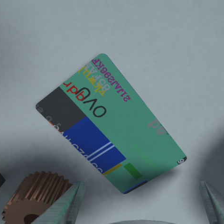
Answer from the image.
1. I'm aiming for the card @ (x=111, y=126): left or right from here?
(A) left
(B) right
A
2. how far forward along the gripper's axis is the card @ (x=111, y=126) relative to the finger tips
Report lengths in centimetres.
1.7 cm
